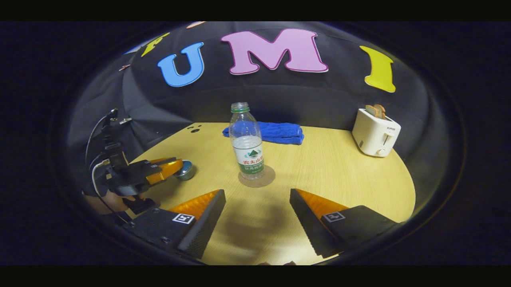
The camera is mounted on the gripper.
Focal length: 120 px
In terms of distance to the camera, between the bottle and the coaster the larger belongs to the coaster.
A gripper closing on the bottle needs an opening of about 59 millimetres.
